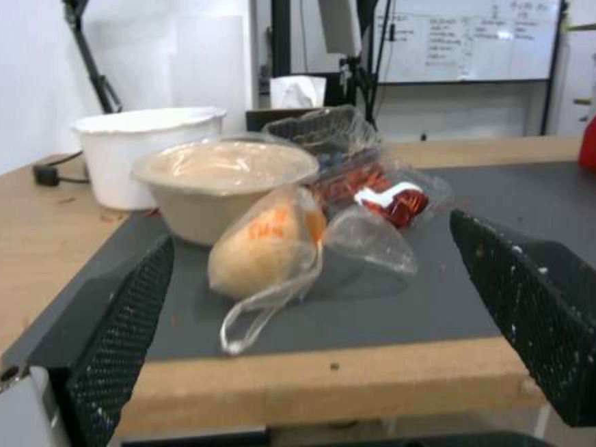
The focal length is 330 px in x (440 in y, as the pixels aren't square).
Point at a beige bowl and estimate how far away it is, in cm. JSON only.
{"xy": [194, 203], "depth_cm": 32.8}
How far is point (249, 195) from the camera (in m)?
0.32
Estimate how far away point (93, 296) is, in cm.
8.6
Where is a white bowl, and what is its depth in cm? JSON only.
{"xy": [115, 140], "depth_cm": 42.9}
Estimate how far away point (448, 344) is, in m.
0.23
